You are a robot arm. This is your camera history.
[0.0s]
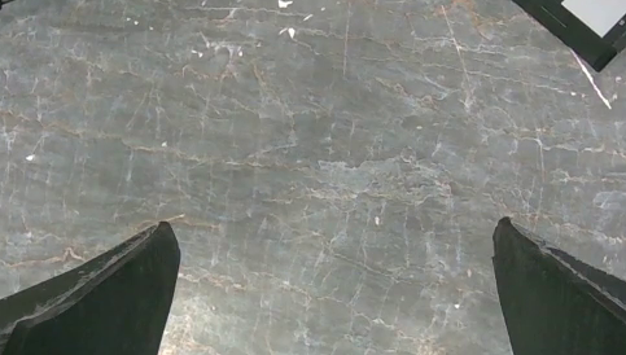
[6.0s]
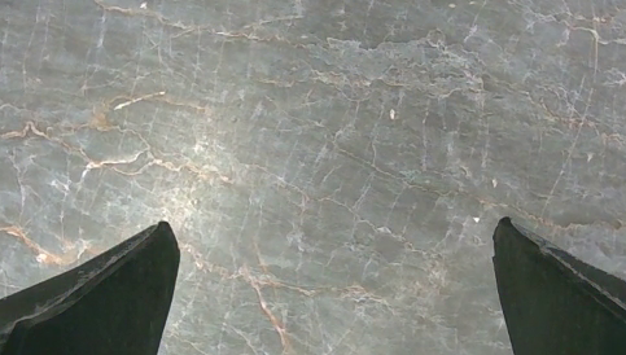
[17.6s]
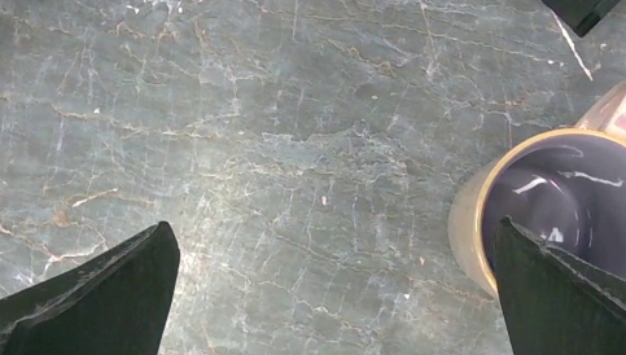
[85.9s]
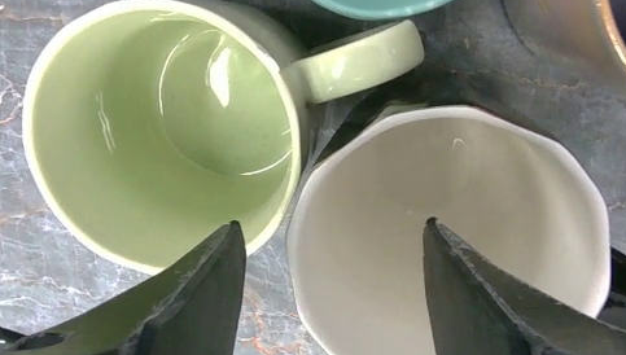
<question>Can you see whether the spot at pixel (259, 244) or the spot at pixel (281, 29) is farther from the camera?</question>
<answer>the spot at pixel (281, 29)</answer>
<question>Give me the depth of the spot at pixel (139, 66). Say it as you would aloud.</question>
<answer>twenty-one centimetres</answer>
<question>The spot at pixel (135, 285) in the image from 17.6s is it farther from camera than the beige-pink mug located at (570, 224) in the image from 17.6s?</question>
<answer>nope</answer>
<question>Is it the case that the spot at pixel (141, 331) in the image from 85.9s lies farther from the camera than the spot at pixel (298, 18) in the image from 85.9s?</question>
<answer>nope</answer>
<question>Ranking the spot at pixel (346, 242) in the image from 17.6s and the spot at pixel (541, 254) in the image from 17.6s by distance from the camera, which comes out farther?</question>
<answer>the spot at pixel (346, 242) in the image from 17.6s</answer>
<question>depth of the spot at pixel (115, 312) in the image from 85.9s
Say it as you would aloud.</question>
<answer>nine centimetres</answer>
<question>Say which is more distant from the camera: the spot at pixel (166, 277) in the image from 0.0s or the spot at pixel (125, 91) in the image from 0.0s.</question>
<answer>the spot at pixel (125, 91) in the image from 0.0s</answer>
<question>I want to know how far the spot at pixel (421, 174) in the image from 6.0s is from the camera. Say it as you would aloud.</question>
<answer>thirty-three centimetres</answer>
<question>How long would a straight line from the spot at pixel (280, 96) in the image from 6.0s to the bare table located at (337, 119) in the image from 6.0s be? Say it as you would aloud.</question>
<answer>four centimetres</answer>
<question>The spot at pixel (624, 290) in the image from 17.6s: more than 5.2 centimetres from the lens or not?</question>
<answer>yep</answer>
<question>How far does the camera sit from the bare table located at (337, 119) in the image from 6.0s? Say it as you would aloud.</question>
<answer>thirty-four centimetres</answer>
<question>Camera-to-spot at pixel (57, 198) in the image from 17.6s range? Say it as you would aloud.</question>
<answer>thirty-nine centimetres</answer>
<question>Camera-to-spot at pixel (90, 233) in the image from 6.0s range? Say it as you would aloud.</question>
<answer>thirty-five centimetres</answer>
